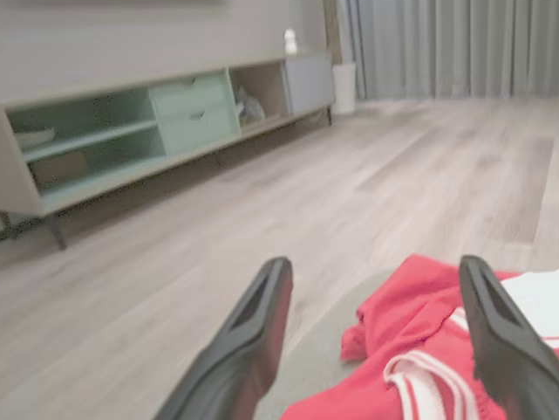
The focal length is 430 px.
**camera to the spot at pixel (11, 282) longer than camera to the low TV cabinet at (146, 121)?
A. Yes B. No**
B.

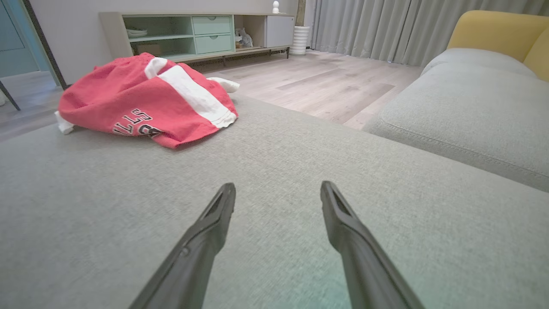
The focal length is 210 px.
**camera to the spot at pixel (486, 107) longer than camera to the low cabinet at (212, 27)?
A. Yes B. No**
B.

